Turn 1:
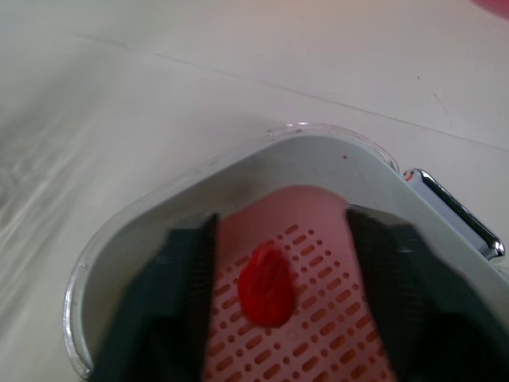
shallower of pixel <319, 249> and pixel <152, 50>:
pixel <319, 249>
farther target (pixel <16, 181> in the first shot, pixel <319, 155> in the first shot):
pixel <16, 181> in the first shot
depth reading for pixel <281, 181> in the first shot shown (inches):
6.4
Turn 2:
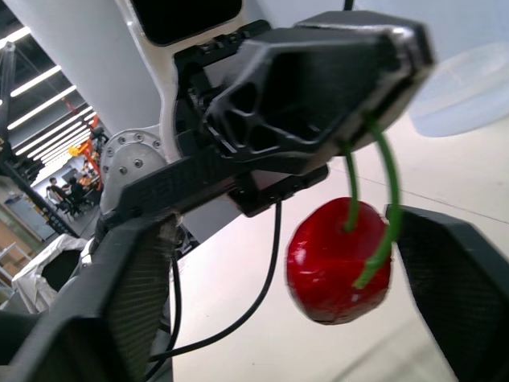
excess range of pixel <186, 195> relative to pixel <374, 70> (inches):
1.5
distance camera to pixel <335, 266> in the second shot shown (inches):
3.0
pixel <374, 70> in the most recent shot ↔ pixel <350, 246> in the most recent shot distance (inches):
1.6
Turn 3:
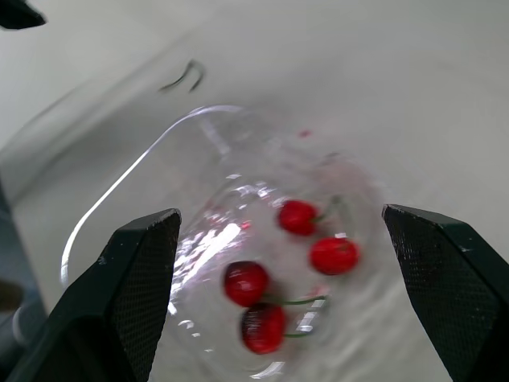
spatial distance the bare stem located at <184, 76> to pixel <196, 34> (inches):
3.0
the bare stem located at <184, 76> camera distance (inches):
13.9
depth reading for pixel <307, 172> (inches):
9.9
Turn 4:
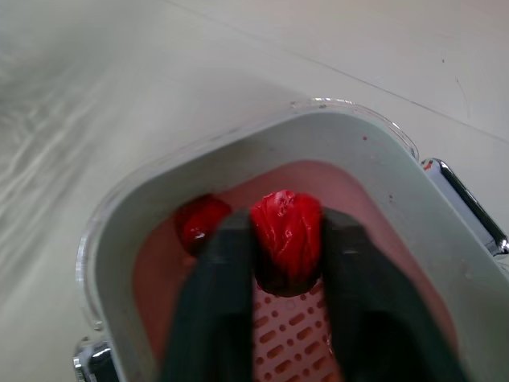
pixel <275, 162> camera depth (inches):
6.3
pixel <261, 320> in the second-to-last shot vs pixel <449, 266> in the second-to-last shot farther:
pixel <261, 320> in the second-to-last shot
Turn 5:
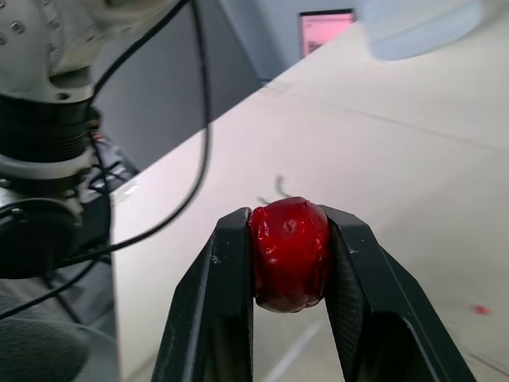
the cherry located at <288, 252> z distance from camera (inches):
2.9
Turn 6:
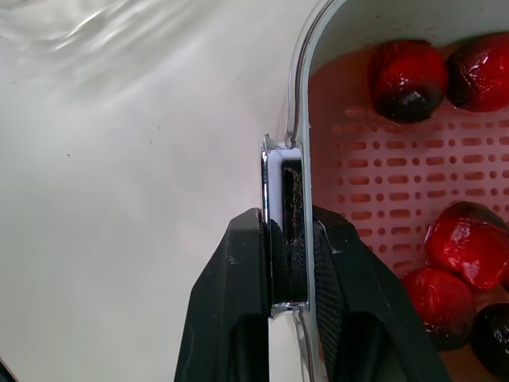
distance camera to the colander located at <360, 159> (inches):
5.2
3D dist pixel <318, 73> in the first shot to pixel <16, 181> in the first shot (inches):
9.8
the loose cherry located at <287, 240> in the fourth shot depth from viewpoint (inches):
3.1
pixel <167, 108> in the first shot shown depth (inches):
10.0
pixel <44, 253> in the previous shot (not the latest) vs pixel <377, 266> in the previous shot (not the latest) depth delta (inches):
6.1
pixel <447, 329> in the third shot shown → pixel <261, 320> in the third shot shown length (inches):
5.5
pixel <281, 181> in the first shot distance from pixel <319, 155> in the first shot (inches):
1.0
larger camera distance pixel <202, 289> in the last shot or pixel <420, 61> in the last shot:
pixel <420, 61> in the last shot
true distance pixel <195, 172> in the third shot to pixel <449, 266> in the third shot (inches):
9.4
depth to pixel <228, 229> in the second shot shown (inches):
25.4
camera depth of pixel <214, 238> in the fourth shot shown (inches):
3.0
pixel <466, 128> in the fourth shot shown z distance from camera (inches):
9.3
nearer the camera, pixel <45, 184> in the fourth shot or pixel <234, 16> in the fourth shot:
pixel <45, 184> in the fourth shot
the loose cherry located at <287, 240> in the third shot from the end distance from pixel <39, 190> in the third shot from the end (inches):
7.4
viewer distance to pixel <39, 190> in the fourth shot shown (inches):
7.8
